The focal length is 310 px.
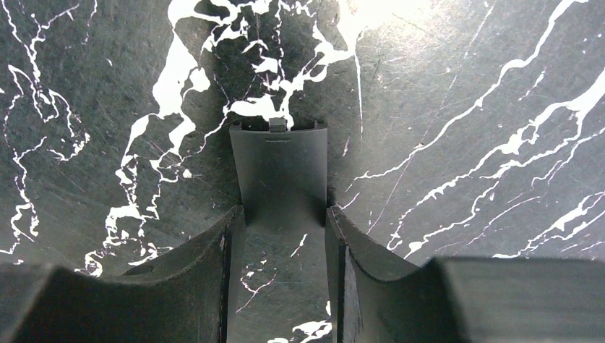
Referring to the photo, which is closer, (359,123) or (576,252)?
(359,123)

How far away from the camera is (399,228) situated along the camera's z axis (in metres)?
0.161

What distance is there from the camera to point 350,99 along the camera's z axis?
0.121 metres

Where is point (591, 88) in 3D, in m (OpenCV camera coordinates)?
(0.113, -0.032, 0.122)

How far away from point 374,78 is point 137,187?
112mm

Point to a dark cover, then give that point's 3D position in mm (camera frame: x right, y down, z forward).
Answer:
[280,161], at (-9, -4, 129)

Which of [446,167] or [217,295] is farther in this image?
[446,167]

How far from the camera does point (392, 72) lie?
0.115 m

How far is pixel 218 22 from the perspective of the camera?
0.104 m

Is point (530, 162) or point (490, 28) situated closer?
point (490, 28)

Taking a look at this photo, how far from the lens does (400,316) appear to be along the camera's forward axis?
0.045m

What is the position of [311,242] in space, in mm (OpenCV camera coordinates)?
(5, 38, 165)

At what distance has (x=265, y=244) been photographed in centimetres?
16.5

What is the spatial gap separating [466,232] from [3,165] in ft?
0.719

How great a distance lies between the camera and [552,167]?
0.143m

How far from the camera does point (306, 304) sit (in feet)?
0.646

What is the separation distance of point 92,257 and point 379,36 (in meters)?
0.177

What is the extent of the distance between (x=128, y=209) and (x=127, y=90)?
0.199 feet
